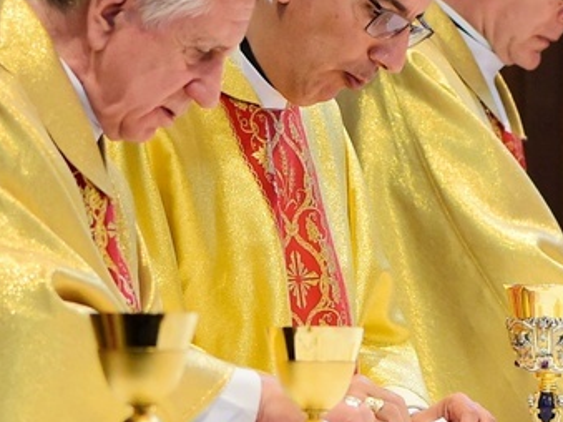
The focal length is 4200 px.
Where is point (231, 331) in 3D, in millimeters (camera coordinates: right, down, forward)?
(-79, 190, 6653)

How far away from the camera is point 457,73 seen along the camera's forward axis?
7955 millimetres

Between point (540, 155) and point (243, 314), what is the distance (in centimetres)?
439

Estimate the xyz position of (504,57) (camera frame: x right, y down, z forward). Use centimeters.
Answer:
(43, -30, 811)

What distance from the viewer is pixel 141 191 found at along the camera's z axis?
6.59m

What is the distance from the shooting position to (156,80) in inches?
225

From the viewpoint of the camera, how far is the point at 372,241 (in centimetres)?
740

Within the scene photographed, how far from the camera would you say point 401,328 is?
7299mm

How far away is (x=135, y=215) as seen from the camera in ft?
20.9

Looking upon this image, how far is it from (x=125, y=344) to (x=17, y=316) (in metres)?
0.92

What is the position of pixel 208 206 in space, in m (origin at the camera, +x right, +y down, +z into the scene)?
(-0.12, -0.01, 6.74)

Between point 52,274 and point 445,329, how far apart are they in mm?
2824

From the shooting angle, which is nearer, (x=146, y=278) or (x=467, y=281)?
(x=146, y=278)

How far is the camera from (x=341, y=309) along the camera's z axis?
6.92m

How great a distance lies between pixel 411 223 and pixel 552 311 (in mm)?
2416

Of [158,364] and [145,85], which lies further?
[145,85]

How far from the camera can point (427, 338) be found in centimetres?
760

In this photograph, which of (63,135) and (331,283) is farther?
(331,283)

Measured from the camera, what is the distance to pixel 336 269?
7.00 m

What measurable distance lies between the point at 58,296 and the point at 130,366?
0.93 m

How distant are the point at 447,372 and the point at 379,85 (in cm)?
58

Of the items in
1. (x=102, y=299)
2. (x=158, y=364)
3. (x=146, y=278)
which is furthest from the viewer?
(x=146, y=278)

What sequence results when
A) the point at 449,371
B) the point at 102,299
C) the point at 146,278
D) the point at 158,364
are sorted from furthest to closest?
the point at 449,371, the point at 146,278, the point at 102,299, the point at 158,364
